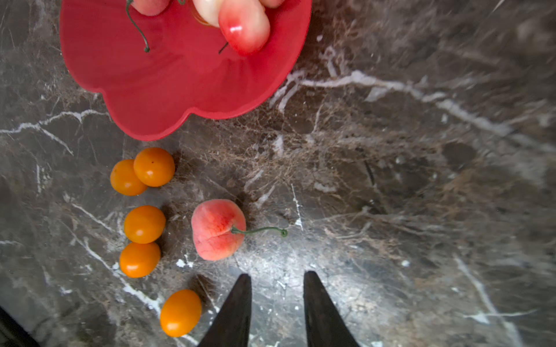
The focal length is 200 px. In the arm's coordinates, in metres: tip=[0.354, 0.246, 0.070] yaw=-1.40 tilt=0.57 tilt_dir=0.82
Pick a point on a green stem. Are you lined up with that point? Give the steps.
Green stem: at (147, 49)
Spot straight below the gripper: (305, 241)
Error right in the image ≈ -0.144 m
Error up in the image ≈ 0.153 m
Image right, in the arm's axes = (cos(yaw), sin(yaw)) = (cos(-1.40), sin(-1.40)) = (0.170, -0.985)
Image up, in the arm's axes = (-sin(yaw), cos(yaw)) = (0.985, 0.170)
Move = error right * image right + error up * image up = -0.144 * (0.170, -0.985) + 0.153 * (0.985, 0.170) = (0.126, 0.168) m
Goal = tip + move = (0.354, 0.246) + (0.126, 0.168) = (0.480, 0.414) m
Distance to move = sqrt(0.126^2 + 0.168^2) = 0.210 m
Lined up (within 0.02 m)? 0.210 >= 0.02, so no
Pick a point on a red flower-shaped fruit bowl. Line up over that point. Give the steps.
Red flower-shaped fruit bowl: at (176, 81)
Spot straight below the gripper: (305, 241)
Error right in the image ≈ -0.110 m
Error up in the image ≈ 0.121 m
Image right, in the arm's axes = (cos(yaw), sin(yaw)) = (cos(-1.40), sin(-1.40)) = (0.170, -0.985)
Image up, in the arm's axes = (-sin(yaw), cos(yaw)) = (0.985, 0.170)
Move = error right * image right + error up * image up = -0.110 * (0.170, -0.985) + 0.121 * (0.985, 0.170) = (0.100, 0.129) m
Goal = tip + move = (0.354, 0.246) + (0.100, 0.129) = (0.454, 0.375) m
Distance to move = sqrt(0.100^2 + 0.129^2) = 0.163 m
Lined up already (within 0.02 m)? 0.163 >= 0.02, so no
